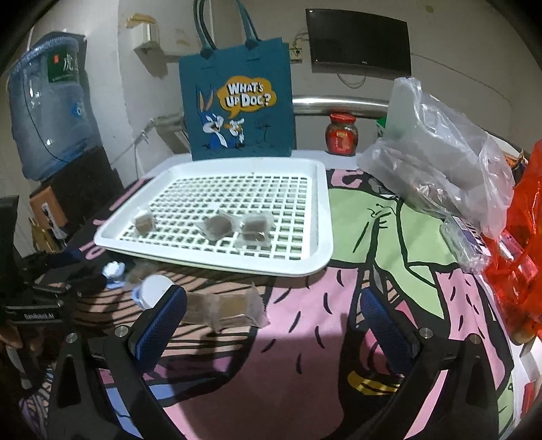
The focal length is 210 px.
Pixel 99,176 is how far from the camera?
42.5 centimetres.
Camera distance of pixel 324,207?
23.1 centimetres.
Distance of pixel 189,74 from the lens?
36.6 centimetres.
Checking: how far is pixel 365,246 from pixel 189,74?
51.0 centimetres.
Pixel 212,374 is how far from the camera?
12.7 centimetres.
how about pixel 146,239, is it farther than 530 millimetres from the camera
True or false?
False.
